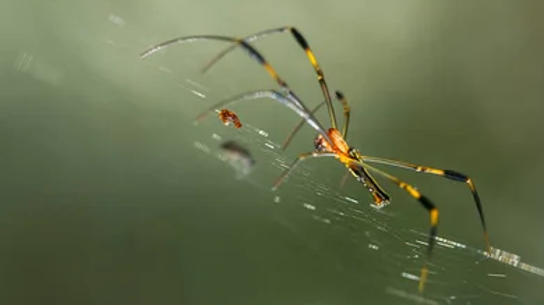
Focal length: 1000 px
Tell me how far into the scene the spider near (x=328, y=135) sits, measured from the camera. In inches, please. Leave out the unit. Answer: 7.8
